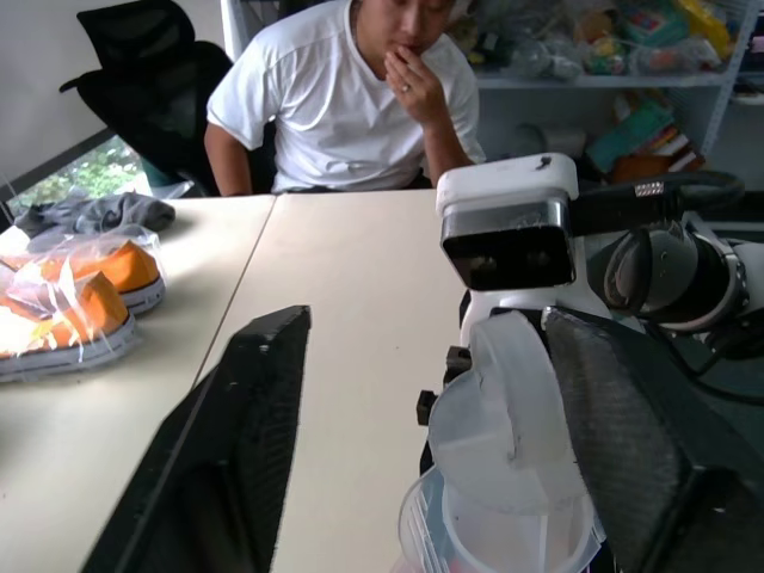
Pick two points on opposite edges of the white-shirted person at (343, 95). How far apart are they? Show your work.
Actual span: about 56.3 cm
Endpoints: (209, 102), (478, 89)
Span in the image = sqrt((478 - 209)^2 + (102 - 89)^2) = 269 px
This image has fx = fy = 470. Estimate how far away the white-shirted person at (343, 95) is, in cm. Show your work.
Depth = focal length * actual span / span in the image = 470 * 56.3 / 269 = 98.4 cm
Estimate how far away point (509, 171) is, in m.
0.153
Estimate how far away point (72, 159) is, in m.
1.049
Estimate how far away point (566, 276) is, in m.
0.164
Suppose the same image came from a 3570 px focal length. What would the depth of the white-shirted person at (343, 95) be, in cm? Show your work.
Depth = focal length * actual span / span in the image = 3570 * 56.3 / 269 = 747.2 cm
